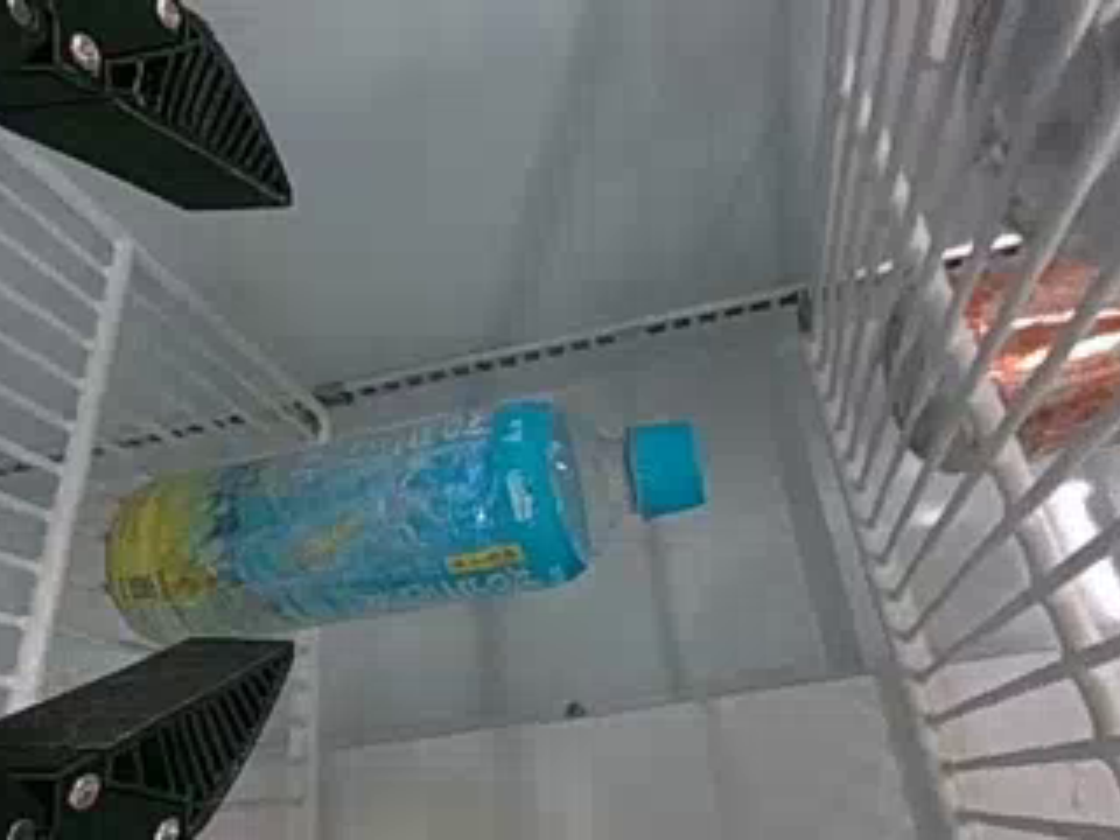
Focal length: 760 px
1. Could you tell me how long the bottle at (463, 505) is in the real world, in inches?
Maybe 8.1 inches.
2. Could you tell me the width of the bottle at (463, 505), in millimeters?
Something like 60 millimeters.
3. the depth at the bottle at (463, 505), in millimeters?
235 millimeters or so.
